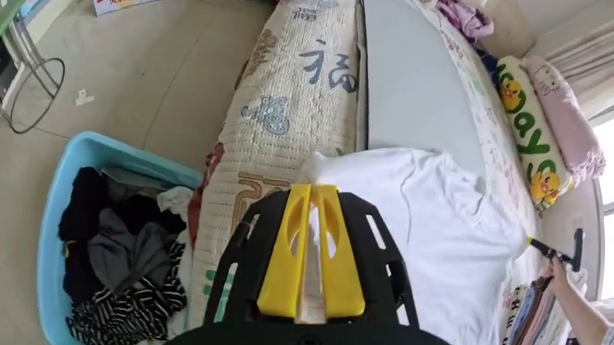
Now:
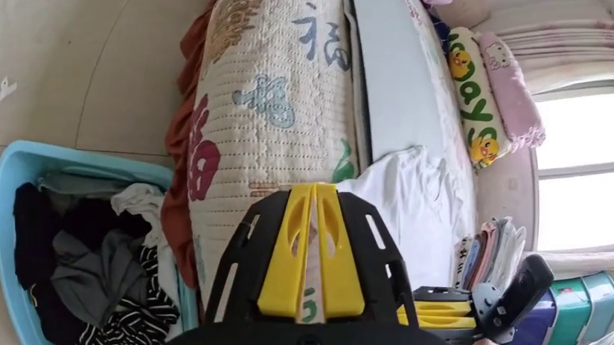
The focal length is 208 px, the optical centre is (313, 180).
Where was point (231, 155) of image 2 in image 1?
[231, 151]
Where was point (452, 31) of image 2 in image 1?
[500, 62]
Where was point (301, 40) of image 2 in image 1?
[306, 69]
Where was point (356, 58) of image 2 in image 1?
[362, 81]
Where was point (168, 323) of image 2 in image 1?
[174, 309]
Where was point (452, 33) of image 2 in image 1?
[499, 63]
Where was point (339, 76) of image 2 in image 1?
[343, 96]
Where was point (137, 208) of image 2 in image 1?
[177, 208]
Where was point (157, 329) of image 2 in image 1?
[163, 312]
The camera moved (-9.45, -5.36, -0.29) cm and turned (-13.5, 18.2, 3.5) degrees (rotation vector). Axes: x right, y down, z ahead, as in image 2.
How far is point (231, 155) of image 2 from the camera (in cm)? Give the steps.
In image 1: (231, 151)
Lens distortion: small
Without the rotation = (231, 151) rotated by (13.5, -18.2, -3.5) degrees = (126, 94)
Parallax in x = 126 − 231 = -105 px
Pixels from centre = 126 − 313 = -187 px
Depth = (focal length × move right − pixels from centre × move ahead) ÷ parallax = (208 × (-9.45) − (-187) × (-0.29)) ÷ (-105) = (-1965.6 − 54.23) ÷ (-105) = -2019.83 ÷ (-105) = 19.2 cm
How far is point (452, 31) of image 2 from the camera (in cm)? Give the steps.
In image 1: (500, 62)
Lens distortion: too large to triangulate
Depth ≈ 103.6 cm
